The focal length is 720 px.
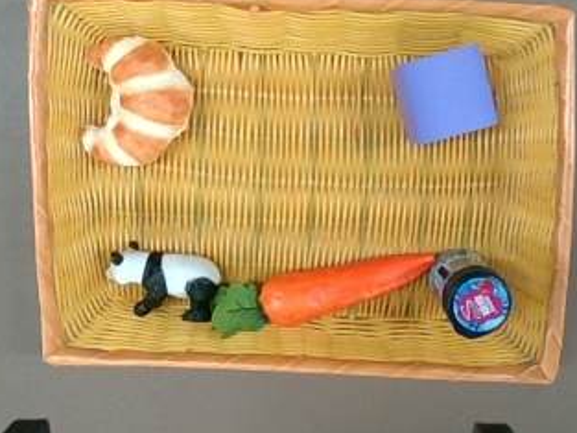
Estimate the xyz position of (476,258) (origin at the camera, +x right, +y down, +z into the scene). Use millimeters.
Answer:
(148, 33, 560)

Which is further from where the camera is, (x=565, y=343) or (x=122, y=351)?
(x=565, y=343)

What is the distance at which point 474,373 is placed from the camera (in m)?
0.539

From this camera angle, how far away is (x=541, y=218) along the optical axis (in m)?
0.542

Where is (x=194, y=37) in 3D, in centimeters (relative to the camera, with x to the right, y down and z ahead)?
(-7.3, -14.0, 55.8)

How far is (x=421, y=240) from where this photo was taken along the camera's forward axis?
588 millimetres

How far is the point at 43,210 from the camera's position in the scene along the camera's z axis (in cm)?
53.7

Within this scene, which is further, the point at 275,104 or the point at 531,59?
the point at 275,104

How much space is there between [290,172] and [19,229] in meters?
0.230

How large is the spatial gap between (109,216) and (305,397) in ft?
0.736

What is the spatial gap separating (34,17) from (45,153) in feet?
0.324

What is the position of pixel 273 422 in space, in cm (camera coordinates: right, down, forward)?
(-1.2, 17.7, 61.9)

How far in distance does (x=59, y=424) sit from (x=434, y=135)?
1.309 ft

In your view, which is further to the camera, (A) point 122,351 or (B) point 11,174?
(B) point 11,174

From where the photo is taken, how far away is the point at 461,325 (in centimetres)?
50.7

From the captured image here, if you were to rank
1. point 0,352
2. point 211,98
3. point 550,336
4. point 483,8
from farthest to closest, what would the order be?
point 0,352 > point 211,98 > point 550,336 > point 483,8

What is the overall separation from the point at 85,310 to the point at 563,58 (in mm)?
410

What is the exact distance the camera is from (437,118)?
1.669 ft

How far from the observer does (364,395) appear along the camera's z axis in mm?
615

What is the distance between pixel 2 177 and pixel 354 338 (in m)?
0.316

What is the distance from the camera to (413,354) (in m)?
0.557

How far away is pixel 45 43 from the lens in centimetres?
52.1

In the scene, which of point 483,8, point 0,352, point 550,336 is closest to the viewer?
point 483,8
